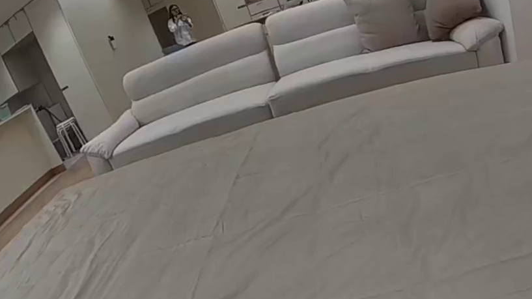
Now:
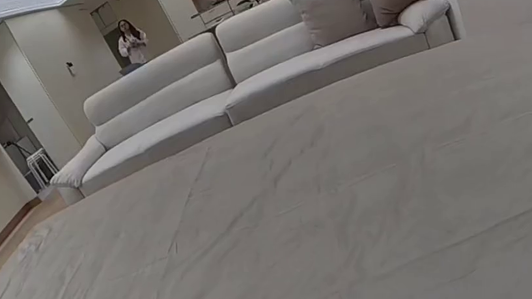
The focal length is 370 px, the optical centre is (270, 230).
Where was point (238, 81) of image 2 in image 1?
[282, 74]
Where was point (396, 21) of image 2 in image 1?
[448, 36]
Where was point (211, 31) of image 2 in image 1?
[259, 22]
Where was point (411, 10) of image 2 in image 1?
[464, 26]
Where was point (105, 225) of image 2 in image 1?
[141, 196]
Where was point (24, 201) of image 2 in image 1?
[49, 167]
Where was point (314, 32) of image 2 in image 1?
[365, 37]
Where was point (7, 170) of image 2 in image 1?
[36, 134]
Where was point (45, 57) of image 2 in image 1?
[88, 28]
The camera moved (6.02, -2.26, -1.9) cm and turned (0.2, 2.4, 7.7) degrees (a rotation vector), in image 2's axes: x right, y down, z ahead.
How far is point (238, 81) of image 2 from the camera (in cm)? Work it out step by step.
In image 1: (282, 74)
Lens distortion: too large to triangulate
Depth by eye ≈ 234.6 cm
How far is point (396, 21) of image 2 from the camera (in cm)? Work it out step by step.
In image 1: (448, 36)
Lens distortion: too large to triangulate
Depth by eye ≈ 182.9 cm
